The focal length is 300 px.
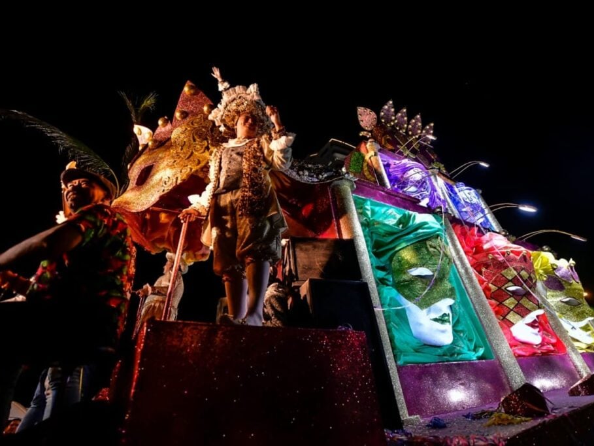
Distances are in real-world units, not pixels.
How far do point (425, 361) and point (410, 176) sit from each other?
4.99 metres

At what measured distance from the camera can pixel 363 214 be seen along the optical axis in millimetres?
5465

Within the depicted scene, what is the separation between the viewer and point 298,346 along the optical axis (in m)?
1.68

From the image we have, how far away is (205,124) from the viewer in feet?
14.6

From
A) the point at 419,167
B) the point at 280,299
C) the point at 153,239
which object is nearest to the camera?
the point at 280,299

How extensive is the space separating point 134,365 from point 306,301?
207 cm

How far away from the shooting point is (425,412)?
3.40m

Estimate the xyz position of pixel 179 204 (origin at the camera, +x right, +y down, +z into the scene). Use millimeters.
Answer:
(-1921, -307, 5063)

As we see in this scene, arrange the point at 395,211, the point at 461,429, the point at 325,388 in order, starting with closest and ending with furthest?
1. the point at 325,388
2. the point at 461,429
3. the point at 395,211

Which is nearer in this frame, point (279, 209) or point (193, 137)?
point (279, 209)

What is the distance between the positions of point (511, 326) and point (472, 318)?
1.26 meters

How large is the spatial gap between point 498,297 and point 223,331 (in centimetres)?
596

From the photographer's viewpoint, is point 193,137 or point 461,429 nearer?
point 461,429

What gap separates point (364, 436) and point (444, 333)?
346 centimetres

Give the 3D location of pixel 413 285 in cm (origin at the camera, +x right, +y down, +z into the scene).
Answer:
(175, 93, 448)

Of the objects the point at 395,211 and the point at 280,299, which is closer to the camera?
the point at 280,299

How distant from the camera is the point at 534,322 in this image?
600cm

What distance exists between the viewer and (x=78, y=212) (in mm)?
1930

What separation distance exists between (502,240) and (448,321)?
3034 mm

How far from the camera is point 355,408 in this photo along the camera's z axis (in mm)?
1635

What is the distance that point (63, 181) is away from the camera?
2228mm

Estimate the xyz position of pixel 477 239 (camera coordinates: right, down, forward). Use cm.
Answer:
(393, 36, 646)

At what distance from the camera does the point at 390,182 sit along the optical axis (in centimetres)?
763
